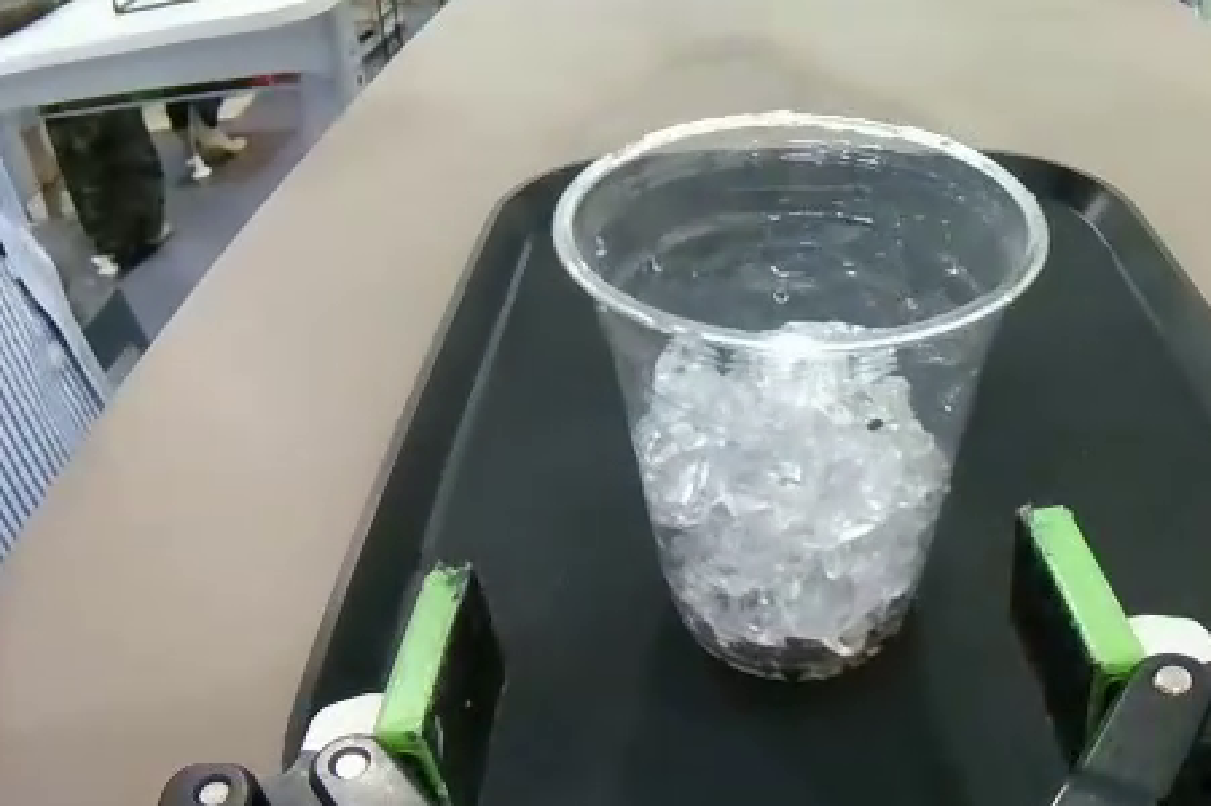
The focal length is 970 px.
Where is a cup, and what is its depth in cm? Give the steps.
Pixel: (798, 275)
Opposite edges: (666, 580), (845, 119)
Size in the image = sqrt((845 - 666)^2 + (580 - 119)^2) = 495 px
Actual size ≈ 11.1 cm
Distance = focal length * actual size / size in the image = 970 * 11.1 / 495 = 21.8 cm
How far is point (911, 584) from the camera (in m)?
0.210
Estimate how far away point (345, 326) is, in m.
0.338
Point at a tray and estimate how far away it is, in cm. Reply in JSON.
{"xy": [651, 764], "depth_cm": 19.7}
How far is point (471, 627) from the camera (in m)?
0.124
